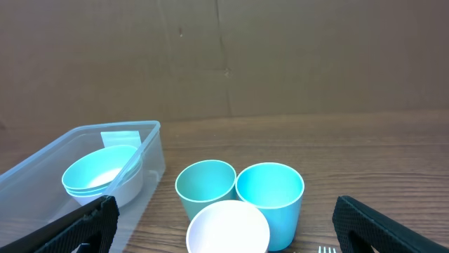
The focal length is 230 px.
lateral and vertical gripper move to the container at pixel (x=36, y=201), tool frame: Left 29.2 cm and down 18.3 cm
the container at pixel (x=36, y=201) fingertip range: 39.7 cm
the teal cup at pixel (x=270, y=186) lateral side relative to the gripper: Right
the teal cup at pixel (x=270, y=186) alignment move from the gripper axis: Right 6.1 cm and down 12.4 cm
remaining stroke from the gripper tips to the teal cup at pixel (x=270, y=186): 16.5 cm
